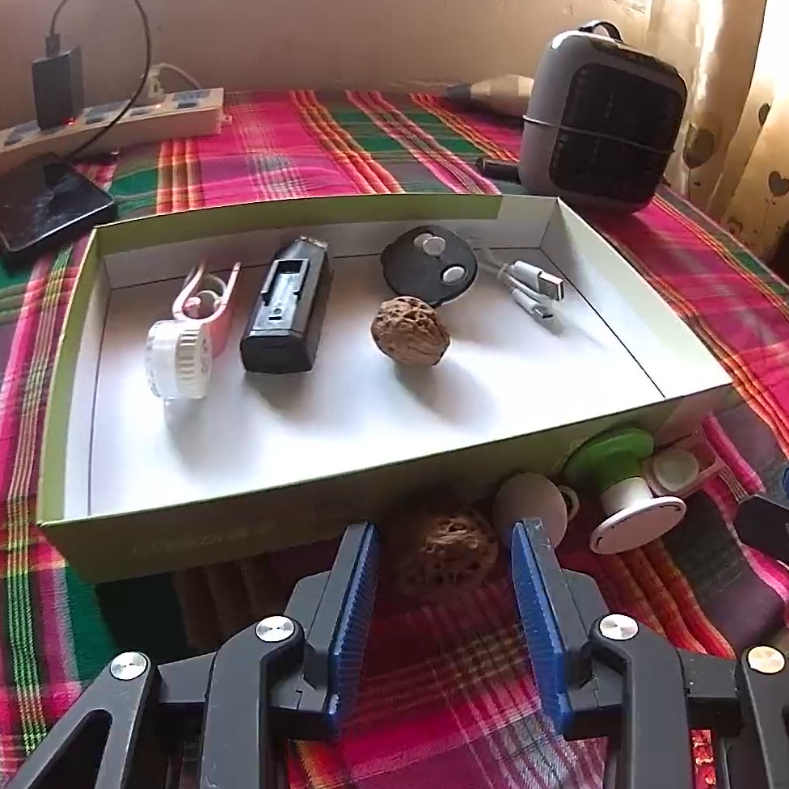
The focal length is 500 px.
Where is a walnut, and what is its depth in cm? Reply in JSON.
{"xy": [410, 330], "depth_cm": 17.7}
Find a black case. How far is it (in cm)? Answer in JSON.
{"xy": [284, 318], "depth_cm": 17.1}
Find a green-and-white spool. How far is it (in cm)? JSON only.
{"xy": [622, 477], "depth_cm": 15.4}
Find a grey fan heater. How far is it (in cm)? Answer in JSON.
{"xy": [602, 121], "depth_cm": 28.7}
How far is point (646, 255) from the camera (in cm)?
32.2
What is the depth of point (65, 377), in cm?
12.4
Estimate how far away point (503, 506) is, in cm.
15.1
